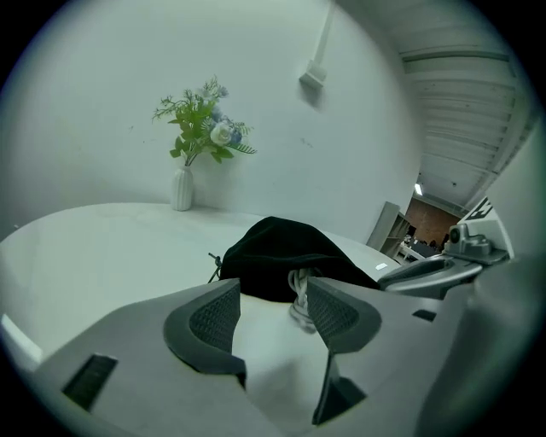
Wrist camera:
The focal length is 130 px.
[request] Tell me if the spot at pixel (327, 210) is beyond 30 cm from the camera.
[reply] Yes
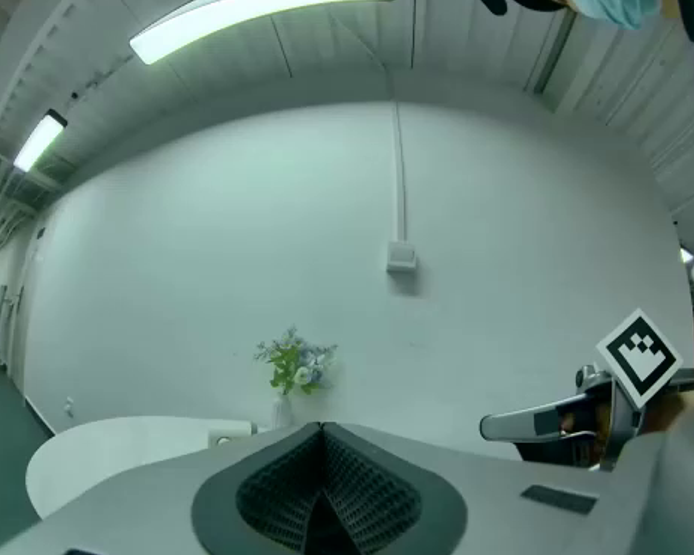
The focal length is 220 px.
[request] Tell me if the spot at pixel (313, 220) is beyond 110 cm from the camera.
[reply] No
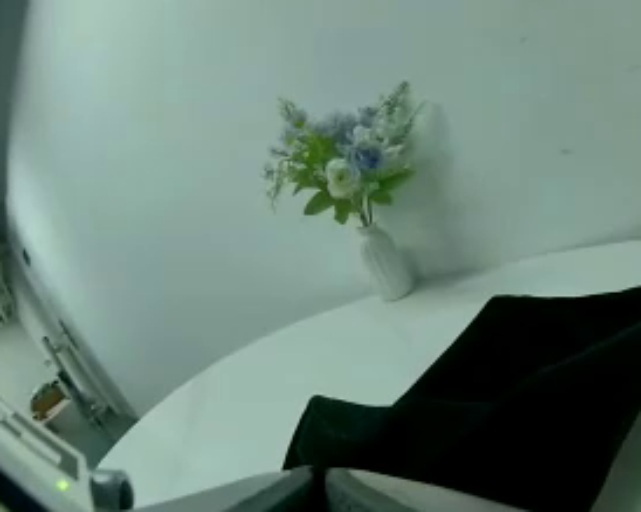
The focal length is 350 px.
[request] Tell me if the spot at pixel (426, 305) is beyond 70 cm from the camera.
[reply] No
